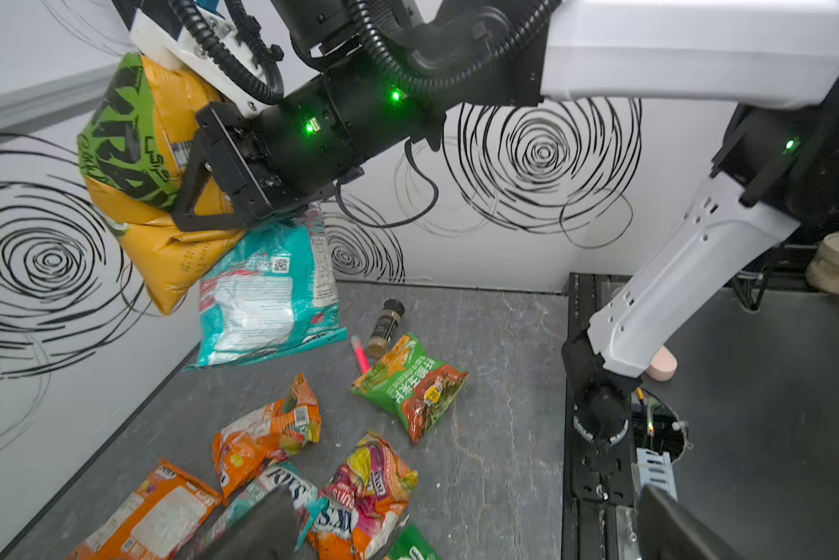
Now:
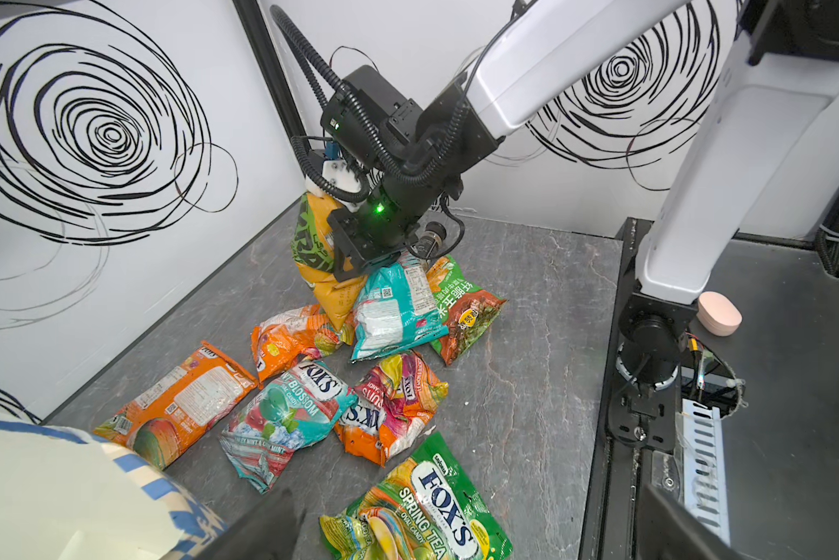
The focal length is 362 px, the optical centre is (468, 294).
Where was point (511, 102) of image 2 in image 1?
moved
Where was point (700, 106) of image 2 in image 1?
[614, 178]
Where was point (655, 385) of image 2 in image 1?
[610, 439]
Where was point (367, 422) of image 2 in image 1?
[340, 525]
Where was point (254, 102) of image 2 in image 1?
hidden
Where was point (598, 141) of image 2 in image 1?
[533, 211]
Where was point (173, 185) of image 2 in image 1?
[120, 297]
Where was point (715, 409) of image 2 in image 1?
[666, 454]
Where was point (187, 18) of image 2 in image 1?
hidden
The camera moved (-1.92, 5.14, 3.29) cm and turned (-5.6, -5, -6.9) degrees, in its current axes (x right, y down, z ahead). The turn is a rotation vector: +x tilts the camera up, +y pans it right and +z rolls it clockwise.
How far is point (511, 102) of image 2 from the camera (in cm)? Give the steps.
Same point in image 1: it moved, so can't triangulate
Depth ~ 27.2 cm
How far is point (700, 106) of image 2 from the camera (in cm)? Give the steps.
Same point in image 1: (614, 178)
Lens distortion: small, but non-square pixels can throw off triangulation
Depth ~ 52.3 cm
